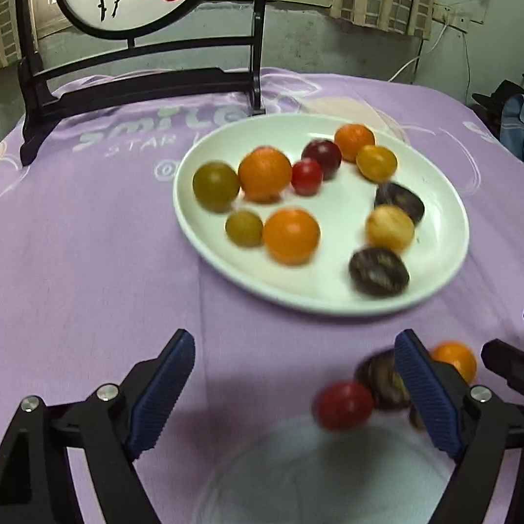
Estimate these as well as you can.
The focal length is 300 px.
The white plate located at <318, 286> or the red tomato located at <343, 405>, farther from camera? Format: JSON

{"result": "white plate"}

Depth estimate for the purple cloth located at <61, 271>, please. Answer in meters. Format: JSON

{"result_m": 0.188}

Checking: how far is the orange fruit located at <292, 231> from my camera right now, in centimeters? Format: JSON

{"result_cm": 19.5}

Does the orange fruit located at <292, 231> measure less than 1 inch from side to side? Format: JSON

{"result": false}

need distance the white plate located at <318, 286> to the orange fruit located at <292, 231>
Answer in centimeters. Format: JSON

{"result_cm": 4.2}

